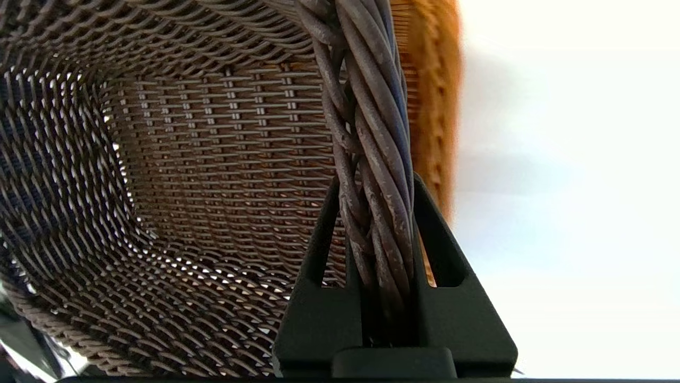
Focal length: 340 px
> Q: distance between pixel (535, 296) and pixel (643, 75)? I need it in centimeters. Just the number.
19.5
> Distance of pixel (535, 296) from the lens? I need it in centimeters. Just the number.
31.3
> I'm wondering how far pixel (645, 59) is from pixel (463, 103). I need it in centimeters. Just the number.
11.6
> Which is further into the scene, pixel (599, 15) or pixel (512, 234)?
pixel (512, 234)
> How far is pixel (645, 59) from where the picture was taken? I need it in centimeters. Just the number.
22.7
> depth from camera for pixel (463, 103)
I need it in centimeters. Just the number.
28.5
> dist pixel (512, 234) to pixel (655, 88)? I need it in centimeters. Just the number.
14.3
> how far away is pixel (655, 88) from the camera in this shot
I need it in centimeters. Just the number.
22.9
